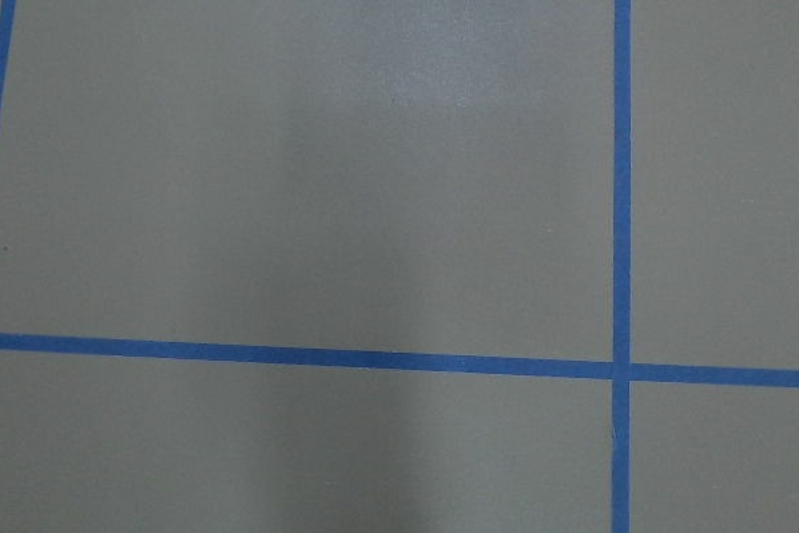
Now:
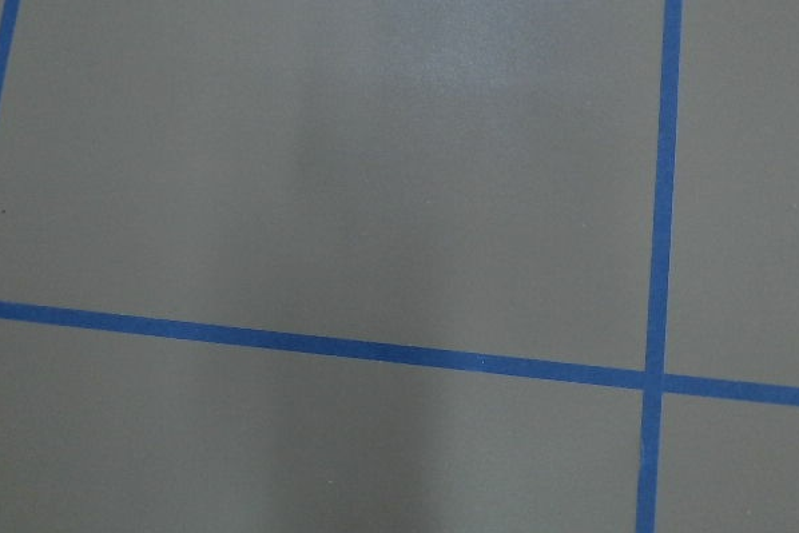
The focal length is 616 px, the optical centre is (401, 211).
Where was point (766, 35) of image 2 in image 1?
[708, 45]
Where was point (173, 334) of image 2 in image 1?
[172, 354]
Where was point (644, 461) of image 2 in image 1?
[617, 446]
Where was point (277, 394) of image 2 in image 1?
[273, 405]
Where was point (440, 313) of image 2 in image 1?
[421, 320]
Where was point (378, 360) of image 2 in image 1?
[366, 366]
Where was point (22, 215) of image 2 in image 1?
[22, 250]
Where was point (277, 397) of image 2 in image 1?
[273, 407]
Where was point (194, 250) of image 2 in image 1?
[188, 274]
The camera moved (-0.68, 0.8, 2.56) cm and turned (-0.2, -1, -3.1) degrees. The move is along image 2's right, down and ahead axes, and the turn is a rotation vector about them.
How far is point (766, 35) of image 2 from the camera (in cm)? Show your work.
In image 1: (708, 45)
Lens distortion: small
With the camera's turn undone = (708, 45) rotated by (0.2, 1, 3.1) degrees = (731, 58)
Shift in x = 731 − 766 = -35 px
Pixels from centre = 731 − 401 = 330 px
Depth = (focal length × move right − pixels from centre × move ahead) ÷ shift = (616 × (-0.68) − 330 × 2.56) ÷ (-35) = (-418.88 − 844.8) ÷ (-35) = -1263.68 ÷ (-35) = 36.1 cm
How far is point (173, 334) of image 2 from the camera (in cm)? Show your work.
In image 1: (172, 354)
Lens distortion: small
With the camera's turn undone = (172, 354) rotated by (0.2, 1, 3.1) degrees = (177, 339)
Shift in y = 339 − 334 = 5 px, too small to triangulate
Estimated depth ≈ 35.5 cm
